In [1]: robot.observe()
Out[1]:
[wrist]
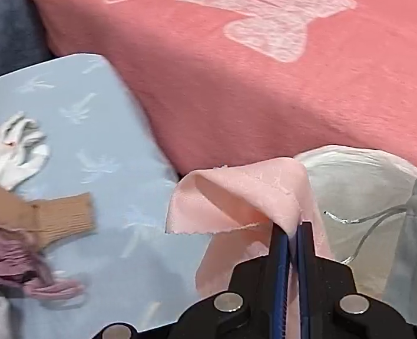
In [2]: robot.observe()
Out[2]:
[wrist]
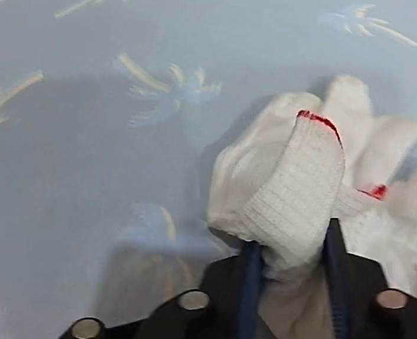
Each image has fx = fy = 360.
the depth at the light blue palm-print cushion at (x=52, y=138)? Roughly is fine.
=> About 15 centimetres.
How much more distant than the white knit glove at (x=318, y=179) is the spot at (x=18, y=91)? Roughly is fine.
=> Looks like 6 centimetres.
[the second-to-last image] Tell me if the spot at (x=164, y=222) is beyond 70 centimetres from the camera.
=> No.
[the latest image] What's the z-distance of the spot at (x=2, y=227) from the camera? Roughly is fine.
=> The spot at (x=2, y=227) sits about 13 centimetres away.
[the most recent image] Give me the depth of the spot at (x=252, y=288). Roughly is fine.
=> I'd estimate 9 centimetres.
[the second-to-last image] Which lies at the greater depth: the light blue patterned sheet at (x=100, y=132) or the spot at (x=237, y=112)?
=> The spot at (x=237, y=112) is more distant.
